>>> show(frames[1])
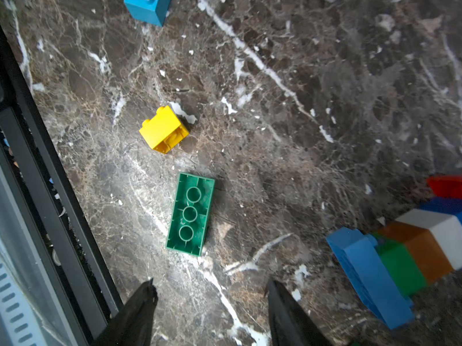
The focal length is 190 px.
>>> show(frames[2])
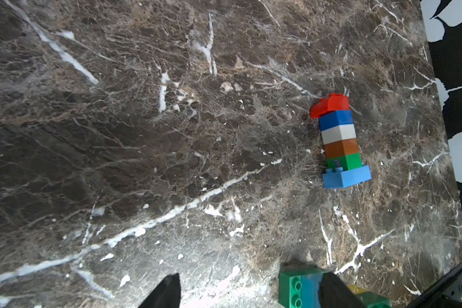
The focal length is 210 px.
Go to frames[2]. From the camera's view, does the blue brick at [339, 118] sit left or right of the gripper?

Right

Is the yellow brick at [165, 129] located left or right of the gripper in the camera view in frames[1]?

Left

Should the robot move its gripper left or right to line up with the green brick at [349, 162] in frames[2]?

Right

